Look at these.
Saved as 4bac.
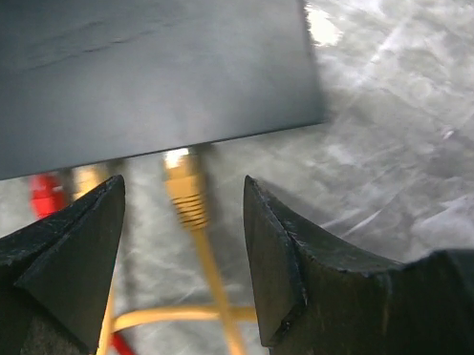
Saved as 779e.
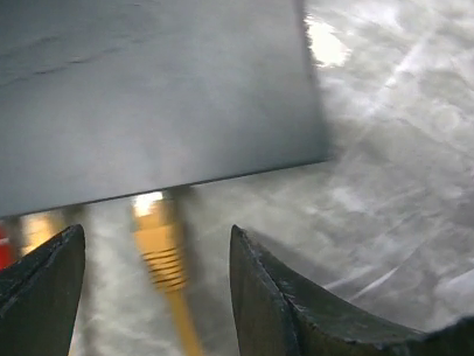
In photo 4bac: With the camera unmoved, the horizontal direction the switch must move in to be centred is right.
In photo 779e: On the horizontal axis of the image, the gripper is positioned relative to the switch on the right.
